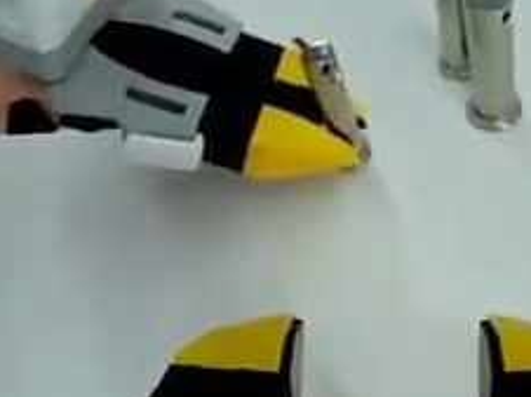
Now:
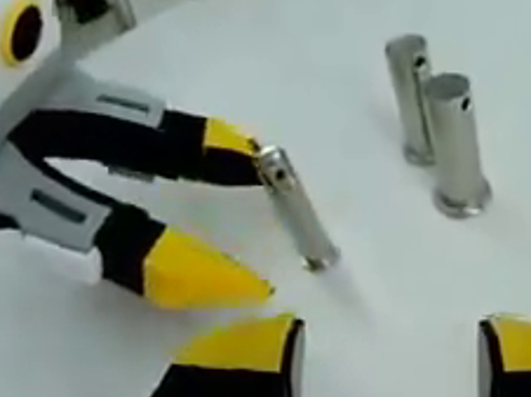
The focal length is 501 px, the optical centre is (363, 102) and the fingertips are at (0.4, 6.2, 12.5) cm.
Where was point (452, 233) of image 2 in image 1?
[482, 145]
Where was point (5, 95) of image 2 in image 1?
[84, 9]
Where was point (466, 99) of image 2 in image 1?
[506, 13]
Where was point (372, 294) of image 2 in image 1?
[402, 197]
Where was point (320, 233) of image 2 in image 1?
[357, 131]
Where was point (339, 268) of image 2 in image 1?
[371, 169]
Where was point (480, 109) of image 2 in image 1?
[516, 32]
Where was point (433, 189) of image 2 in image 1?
[467, 101]
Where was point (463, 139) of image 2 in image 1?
[500, 53]
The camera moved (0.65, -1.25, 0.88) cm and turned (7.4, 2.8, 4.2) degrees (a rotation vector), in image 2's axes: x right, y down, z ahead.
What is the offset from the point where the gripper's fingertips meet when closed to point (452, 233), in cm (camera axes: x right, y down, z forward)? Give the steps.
In image 1: (482, 145)
Lens distortion: too large to triangulate
Depth by eye ≈ 21.3 cm
Right of the camera ≈ 3.9 cm
Down from the camera ≈ 5.8 cm
From the fingertips = (right, down, depth) - fingertips = (3.9, 5.8, 21.3) - (0.4, 6.2, 12.5) = (3.5, -0.4, 8.8) cm
Between the fingers? no
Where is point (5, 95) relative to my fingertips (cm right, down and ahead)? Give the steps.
In image 1: (84, 9)
Lens distortion: too large to triangulate
Depth by eye ≈ 15.5 cm
Right of the camera ≈ -13.6 cm
Down from the camera ≈ -0.3 cm
From the fingertips = (right, down, depth) - fingertips = (-13.6, -0.3, 15.5) - (0.4, 6.2, 12.5) = (-14.0, -6.5, 3.0) cm
Between the fingers? no
